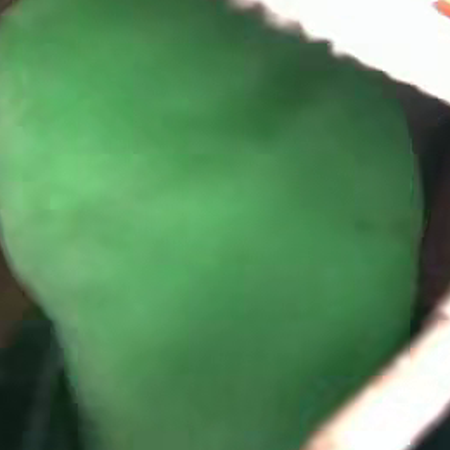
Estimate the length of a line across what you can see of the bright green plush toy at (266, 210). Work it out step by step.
True span: about 4.4 cm
Opposite edges: (26, 285), (414, 164)
Apparent span = sqrt((414 - 26)^2 + (285 - 164)^2) = 406 px
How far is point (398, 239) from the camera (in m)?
0.072
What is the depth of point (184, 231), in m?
0.066
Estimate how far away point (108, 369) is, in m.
0.069
